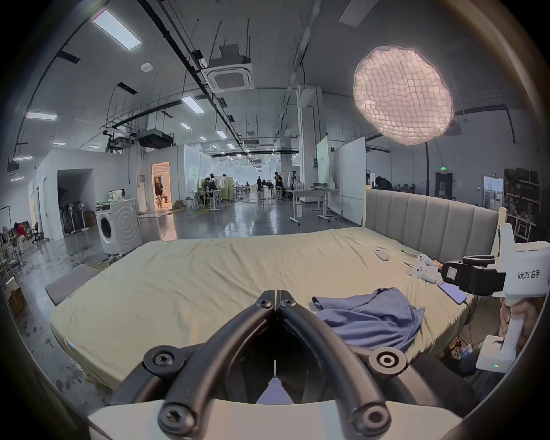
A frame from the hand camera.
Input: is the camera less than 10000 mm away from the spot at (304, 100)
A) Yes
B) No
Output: A
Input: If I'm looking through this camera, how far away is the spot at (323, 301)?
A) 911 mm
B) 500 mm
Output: B
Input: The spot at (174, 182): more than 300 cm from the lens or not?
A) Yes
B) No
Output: A
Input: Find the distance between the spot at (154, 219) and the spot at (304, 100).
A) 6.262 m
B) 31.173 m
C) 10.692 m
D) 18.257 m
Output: A
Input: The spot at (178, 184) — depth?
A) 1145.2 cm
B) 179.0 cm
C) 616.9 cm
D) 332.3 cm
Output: C
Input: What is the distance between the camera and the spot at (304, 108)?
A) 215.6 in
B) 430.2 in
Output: A
